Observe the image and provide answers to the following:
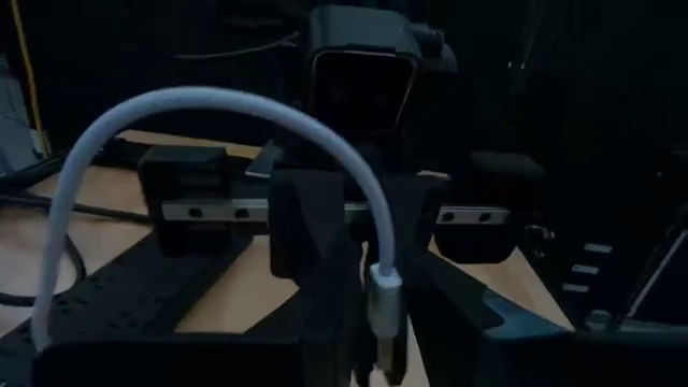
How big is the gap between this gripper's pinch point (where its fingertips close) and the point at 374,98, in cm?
7.8

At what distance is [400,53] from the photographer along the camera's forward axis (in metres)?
0.138

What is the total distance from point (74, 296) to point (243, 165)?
345 mm

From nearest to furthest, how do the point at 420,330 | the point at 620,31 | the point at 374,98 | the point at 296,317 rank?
1. the point at 296,317
2. the point at 420,330
3. the point at 374,98
4. the point at 620,31

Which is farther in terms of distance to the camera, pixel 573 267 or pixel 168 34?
pixel 168 34

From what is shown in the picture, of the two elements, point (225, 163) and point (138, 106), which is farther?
point (225, 163)

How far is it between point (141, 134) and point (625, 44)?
825 millimetres

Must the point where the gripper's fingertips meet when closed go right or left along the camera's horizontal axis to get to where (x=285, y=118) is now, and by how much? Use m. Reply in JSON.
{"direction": "left", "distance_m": 0.024}

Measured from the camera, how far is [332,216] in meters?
0.147

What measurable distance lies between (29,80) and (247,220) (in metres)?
1.353

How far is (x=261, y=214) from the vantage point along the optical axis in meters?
0.169

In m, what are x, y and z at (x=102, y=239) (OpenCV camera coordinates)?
(-0.291, 0.051, 0.411)

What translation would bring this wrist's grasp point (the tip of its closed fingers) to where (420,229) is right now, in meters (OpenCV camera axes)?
(0.022, -0.005, 0.044)

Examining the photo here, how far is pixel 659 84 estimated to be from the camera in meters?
0.494

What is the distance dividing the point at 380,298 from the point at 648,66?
609 mm

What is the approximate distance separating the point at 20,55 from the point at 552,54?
4.624 feet

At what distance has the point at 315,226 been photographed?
14.3cm

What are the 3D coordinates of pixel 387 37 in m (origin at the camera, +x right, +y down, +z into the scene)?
(0.017, -0.065, 0.141)

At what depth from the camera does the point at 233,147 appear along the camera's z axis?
69.7cm

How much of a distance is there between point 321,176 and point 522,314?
0.105m

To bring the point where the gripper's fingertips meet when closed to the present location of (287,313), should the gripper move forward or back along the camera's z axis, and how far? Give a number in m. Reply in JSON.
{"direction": "back", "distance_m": 0.046}

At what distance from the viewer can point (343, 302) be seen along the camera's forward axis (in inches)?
2.67

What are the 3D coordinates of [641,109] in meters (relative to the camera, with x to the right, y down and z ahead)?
(0.434, -0.129, 0.508)

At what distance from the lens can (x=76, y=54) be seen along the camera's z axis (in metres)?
1.005

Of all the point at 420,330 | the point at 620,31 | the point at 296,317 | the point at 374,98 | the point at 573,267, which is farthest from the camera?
the point at 573,267

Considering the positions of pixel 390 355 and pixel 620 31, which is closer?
pixel 390 355

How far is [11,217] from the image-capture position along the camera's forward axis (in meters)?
0.419
